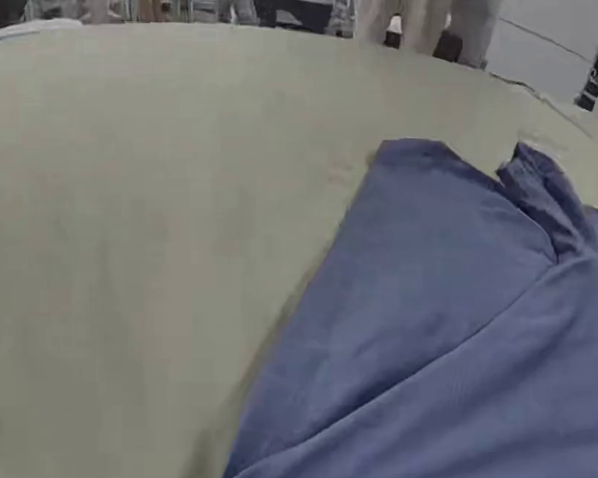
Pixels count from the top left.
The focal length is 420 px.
Could you estimate how far pixel (355, 468) is from the camera? Report lengths in cm. Return JSON.
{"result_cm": 15.0}
Could you estimate how far pixel (419, 303) is from the camera? Report lengths in cm. Return JSON.
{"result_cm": 24.4}
Could you estimate how far pixel (353, 418) is from the camera? Report lengths in cm. Return JSON.
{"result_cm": 16.7}
Could you estimate how far pixel (481, 104) is from the camera? Report lengths in cm. Return JSON.
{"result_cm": 73.7}
Could you estimate how far pixel (394, 424) is from the camera? Report lengths in cm. Return JSON.
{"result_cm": 16.9}
Could you estimate how far pixel (461, 36) is from the camera? Report lengths in cm. Return JSON.
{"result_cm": 318.4}
